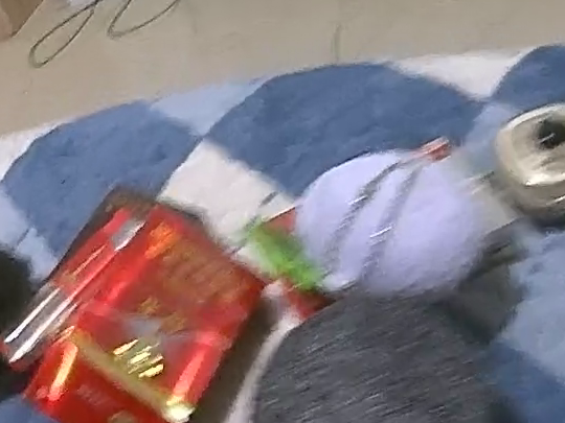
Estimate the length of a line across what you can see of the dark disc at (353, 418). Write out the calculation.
Actual size ≈ 7.7 cm
Opposite edges: (252, 418), (496, 418)
Apparent size = 496 − 252 = 244 px
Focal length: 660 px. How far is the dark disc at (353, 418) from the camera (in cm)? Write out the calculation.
Depth = focal length × actual size ÷ apparent size = 660 × 7.7 ÷ 244 = 20.8 cm
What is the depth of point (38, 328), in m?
0.28
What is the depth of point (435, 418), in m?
0.20
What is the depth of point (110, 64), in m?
1.47
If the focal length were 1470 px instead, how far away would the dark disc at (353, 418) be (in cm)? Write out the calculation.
Depth = focal length × actual size ÷ apparent size = 1470 × 7.7 ÷ 244 = 46.4 cm
